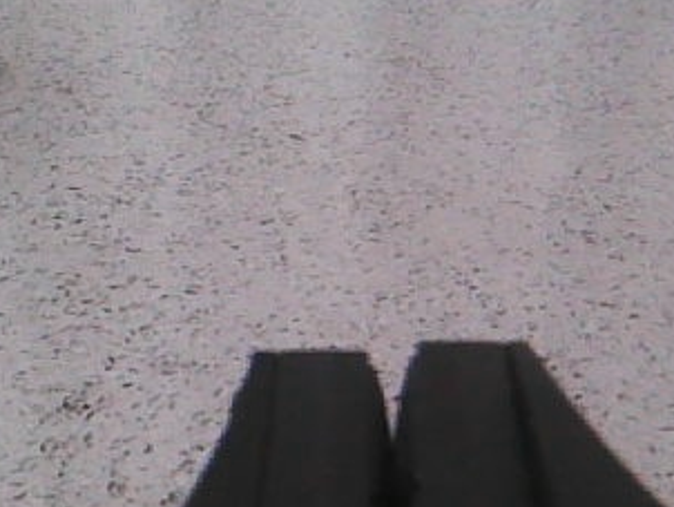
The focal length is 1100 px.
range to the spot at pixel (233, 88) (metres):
0.388
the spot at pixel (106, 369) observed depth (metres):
0.257
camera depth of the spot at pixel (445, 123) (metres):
0.367
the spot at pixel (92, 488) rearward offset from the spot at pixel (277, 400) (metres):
0.125
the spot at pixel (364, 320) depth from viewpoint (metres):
0.274
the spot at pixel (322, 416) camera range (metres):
0.100
